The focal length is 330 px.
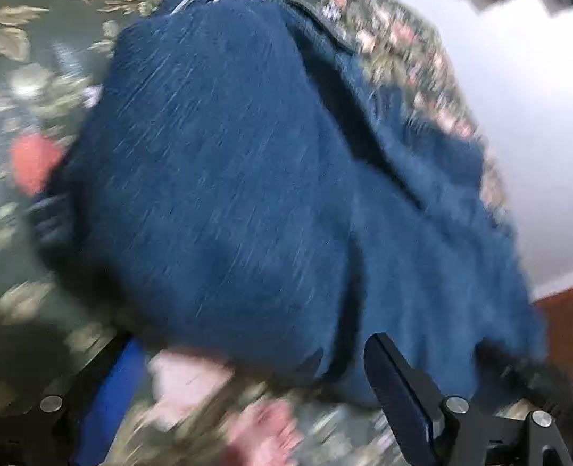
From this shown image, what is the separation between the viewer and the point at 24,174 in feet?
0.223

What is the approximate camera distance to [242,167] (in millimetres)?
102

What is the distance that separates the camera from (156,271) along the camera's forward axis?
8.1cm

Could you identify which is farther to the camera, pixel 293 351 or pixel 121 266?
pixel 293 351

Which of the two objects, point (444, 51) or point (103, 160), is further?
point (444, 51)

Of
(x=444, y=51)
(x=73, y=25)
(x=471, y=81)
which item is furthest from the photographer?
(x=471, y=81)

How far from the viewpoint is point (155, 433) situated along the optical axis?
9.8 cm

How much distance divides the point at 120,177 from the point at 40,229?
2.9 centimetres

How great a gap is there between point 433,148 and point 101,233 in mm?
319

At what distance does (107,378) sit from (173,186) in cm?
5.5

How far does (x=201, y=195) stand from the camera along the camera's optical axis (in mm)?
90

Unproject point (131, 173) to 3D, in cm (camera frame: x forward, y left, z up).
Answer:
(7.8, 4.0, 1.6)

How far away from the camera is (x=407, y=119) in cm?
28.5

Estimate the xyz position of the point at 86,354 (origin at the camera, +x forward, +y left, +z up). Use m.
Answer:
(0.082, 0.061, -0.037)

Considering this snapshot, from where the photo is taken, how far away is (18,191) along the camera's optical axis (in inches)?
2.62

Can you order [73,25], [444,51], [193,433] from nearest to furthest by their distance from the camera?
[73,25], [193,433], [444,51]

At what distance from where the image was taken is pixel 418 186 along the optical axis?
9.28 inches

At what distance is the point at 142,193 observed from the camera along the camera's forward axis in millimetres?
79

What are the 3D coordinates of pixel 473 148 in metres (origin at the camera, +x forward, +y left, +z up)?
(0.311, -0.207, 0.095)

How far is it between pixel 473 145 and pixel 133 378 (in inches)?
14.53

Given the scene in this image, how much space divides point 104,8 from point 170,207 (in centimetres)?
9.0

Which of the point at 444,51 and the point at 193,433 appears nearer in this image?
the point at 193,433

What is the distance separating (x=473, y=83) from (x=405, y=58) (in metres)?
1.071
